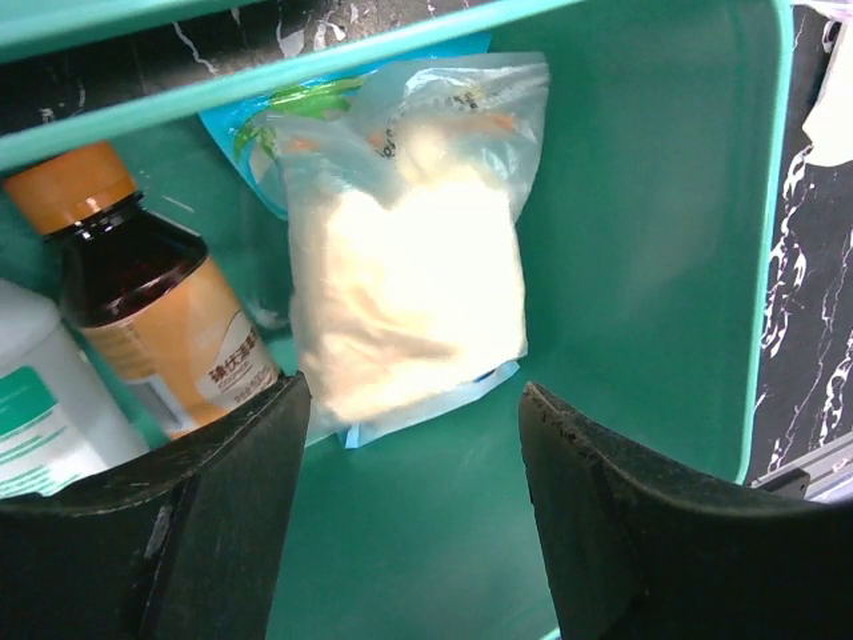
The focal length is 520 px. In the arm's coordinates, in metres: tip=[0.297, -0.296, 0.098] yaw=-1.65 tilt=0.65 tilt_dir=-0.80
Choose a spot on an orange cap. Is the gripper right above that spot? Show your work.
Orange cap: pixel (72, 187)
Where the gripper would land: (393, 371)
Error right in the image ≈ -0.076 m
Error up in the image ≈ 0.056 m
Image right, in the arm's axes = (cos(yaw), sin(yaw)) = (cos(-1.65), sin(-1.65)) = (-0.079, -0.997)
Image up, in the arm's axes = (-sin(yaw), cos(yaw)) = (0.997, -0.079)
Move = error right * image right + error up * image up = -0.076 * (-0.079, -0.997) + 0.056 * (0.997, -0.079) = (0.062, 0.071) m
Goal = tip + move = (0.297, -0.296) + (0.062, 0.071) = (0.359, -0.225) m
Distance to move = sqrt(0.062^2 + 0.071^2) = 0.094 m
Lined up (within 0.02 m)? 0.094 >= 0.02, so no
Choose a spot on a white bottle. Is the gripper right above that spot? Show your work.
White bottle: pixel (40, 414)
Where the gripper would land: (393, 371)
Error right in the image ≈ -0.095 m
Error up in the image ≈ -0.003 m
Image right, in the arm's axes = (cos(yaw), sin(yaw)) = (cos(-1.65), sin(-1.65)) = (-0.079, -0.997)
Image up, in the arm's axes = (-sin(yaw), cos(yaw)) = (0.997, -0.079)
Move = error right * image right + error up * image up = -0.095 * (-0.079, -0.997) + (-0.003) * (0.997, -0.079) = (0.005, 0.095) m
Goal = tip + move = (0.297, -0.296) + (0.005, 0.095) = (0.302, -0.201) m
Distance to move = sqrt(0.005^2 + 0.095^2) = 0.095 m
Lined up (within 0.02 m)? 0.095 >= 0.02, so no
